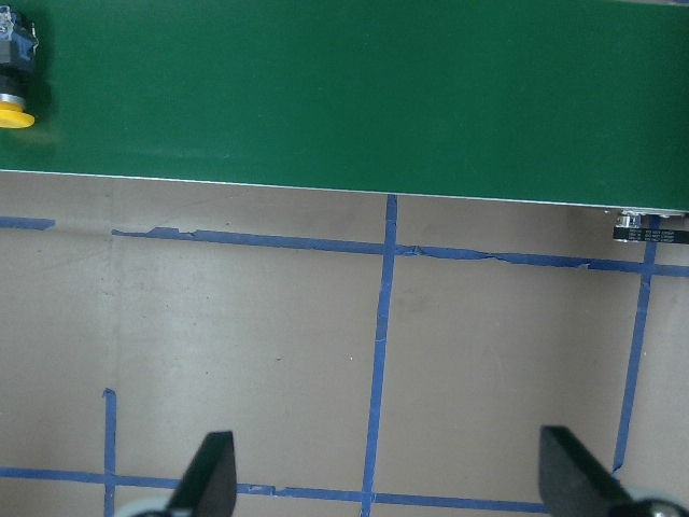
[INFO] fingertip-to-yellow-capped button distance: 34.8 cm.
